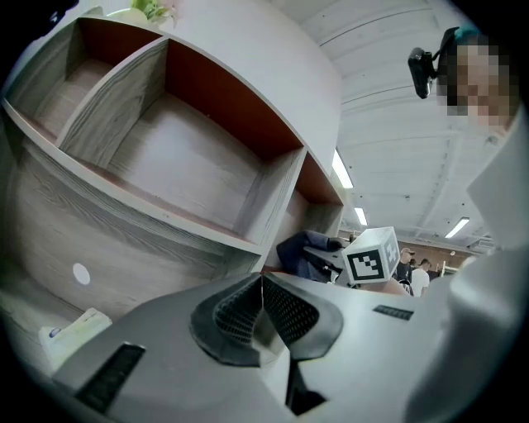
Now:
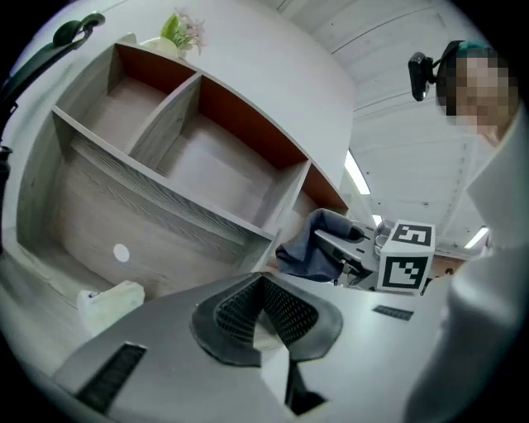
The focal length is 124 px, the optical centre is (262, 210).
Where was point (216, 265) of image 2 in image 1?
[194, 282]
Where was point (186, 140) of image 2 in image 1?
[148, 125]
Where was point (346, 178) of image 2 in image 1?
[332, 172]
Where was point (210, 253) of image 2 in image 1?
[184, 268]
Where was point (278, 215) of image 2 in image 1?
[268, 219]
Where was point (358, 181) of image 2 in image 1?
[341, 175]
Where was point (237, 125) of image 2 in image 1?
[213, 103]
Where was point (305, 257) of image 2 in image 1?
moved
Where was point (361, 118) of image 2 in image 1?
[347, 112]
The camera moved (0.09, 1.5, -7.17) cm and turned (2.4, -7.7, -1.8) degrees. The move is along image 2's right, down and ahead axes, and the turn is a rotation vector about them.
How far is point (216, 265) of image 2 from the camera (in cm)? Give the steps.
In image 1: (194, 282)
Lens distortion: too large to triangulate
Estimated depth ≈ 33.0 cm
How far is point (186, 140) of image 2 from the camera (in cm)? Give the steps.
In image 1: (148, 125)
Lens distortion: too large to triangulate
Estimated depth ≈ 27.0 cm
